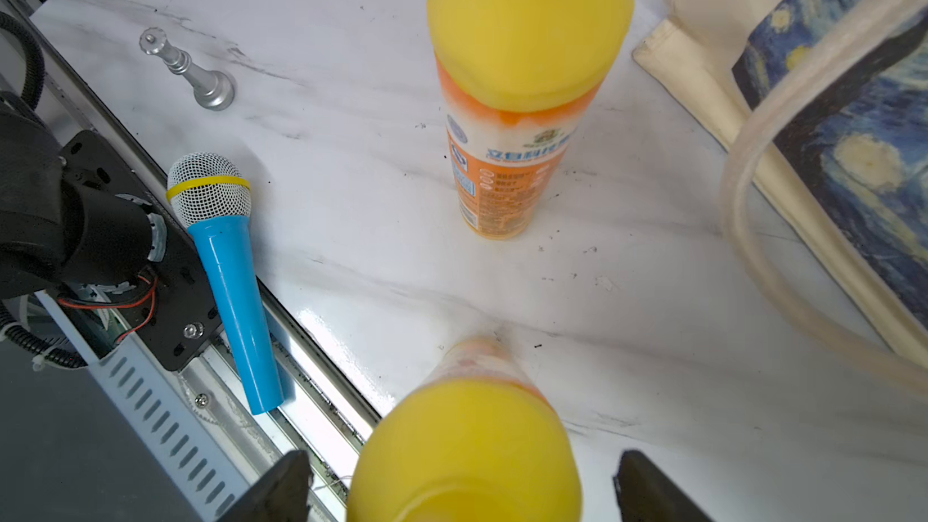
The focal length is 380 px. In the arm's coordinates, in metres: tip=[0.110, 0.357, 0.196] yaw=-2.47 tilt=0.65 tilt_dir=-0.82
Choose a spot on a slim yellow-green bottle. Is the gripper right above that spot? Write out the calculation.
Slim yellow-green bottle: pixel (420, 489)
Where the gripper would land: (480, 385)
Offset right in the image ≈ -0.006 m
Offset up in the image ≈ 0.006 m, after correcting for the viewing angle (in raw pixels, the point is below the landing spot)
Image right, in the arm's axes = (cos(yaw), sin(yaw)) = (cos(-2.47), sin(-2.47)) = (-0.783, -0.622)
Image up, in the arm's axes = (-sin(yaw), cos(yaw)) = (0.622, -0.783)
Move = offset right · image right + offset up · image up = -0.006 · (-0.783, -0.622) + 0.006 · (0.622, -0.783) = (0.008, -0.001) m
New position = tip + move = (0.110, 0.357) + (0.008, -0.001) = (0.118, 0.356) m
Length of the move = √(0.008² + (-0.001)²) = 0.008 m
Lined up (within 0.02 m)? 0.008 < 0.02, so yes
